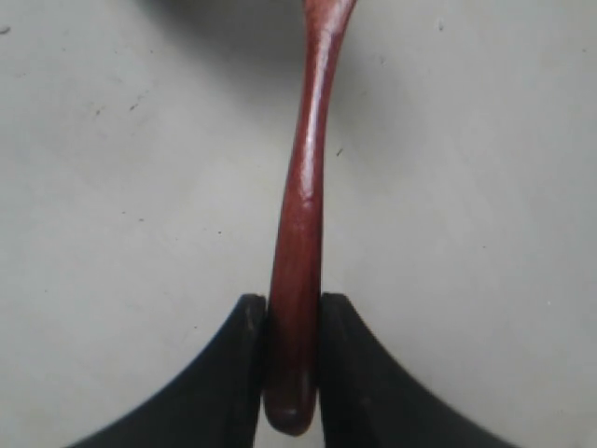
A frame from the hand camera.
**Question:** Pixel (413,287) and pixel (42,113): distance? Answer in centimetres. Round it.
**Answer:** 23 centimetres

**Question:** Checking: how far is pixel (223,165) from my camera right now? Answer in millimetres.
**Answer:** 224 millimetres

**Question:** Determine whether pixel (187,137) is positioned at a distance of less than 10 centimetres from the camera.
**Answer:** no

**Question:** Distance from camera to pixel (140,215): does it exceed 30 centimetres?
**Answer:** no

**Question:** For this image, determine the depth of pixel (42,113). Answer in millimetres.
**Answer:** 187 millimetres

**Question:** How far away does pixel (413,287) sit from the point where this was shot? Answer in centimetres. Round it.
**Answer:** 30 centimetres

